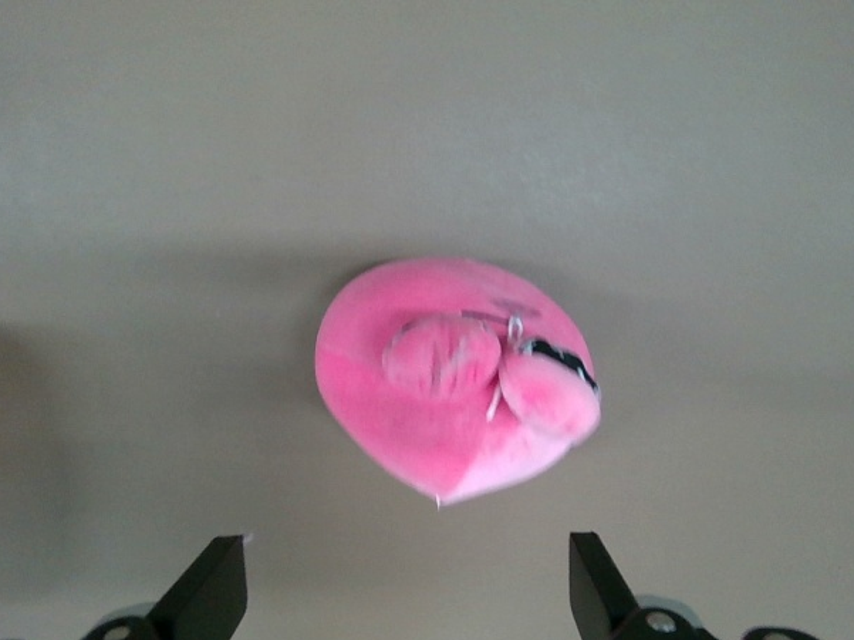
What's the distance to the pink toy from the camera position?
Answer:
0.263 m.
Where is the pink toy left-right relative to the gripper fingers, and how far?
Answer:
Right by 0.017 m.
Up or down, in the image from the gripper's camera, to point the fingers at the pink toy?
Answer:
Up.
